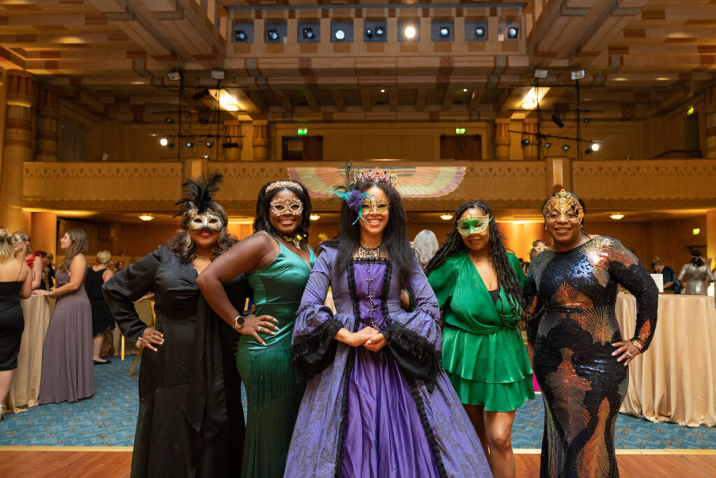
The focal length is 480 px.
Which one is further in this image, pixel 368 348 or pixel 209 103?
pixel 209 103

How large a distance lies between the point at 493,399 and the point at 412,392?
1.88 feet

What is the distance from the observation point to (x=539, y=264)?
7.94 ft

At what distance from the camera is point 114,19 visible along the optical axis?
9969 millimetres

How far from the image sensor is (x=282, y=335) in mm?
2102

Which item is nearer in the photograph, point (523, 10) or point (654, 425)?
point (654, 425)

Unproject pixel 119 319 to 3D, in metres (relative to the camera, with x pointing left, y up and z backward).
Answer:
(1.19, -0.40, -2.40)

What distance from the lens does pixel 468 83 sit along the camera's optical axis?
43.0ft

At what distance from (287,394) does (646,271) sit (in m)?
1.75

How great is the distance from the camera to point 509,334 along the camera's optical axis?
2346mm

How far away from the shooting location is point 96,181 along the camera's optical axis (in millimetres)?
13383

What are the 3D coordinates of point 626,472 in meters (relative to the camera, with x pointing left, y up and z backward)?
(-1.70, -1.47, -3.04)

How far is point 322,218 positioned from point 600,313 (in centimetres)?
1353

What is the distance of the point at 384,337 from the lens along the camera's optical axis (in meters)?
1.86

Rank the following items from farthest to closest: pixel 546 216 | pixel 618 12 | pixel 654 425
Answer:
pixel 618 12, pixel 654 425, pixel 546 216

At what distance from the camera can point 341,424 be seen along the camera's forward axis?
1811 millimetres

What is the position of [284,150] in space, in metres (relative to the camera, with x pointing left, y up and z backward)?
(2.63, 3.17, -17.11)

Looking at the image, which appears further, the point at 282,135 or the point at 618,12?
the point at 282,135

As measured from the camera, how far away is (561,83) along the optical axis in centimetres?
1314

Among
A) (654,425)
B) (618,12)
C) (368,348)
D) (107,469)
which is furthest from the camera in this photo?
(618,12)

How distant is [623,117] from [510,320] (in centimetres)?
1746

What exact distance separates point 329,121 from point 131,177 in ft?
22.3

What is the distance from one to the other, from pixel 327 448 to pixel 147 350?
3.47 feet
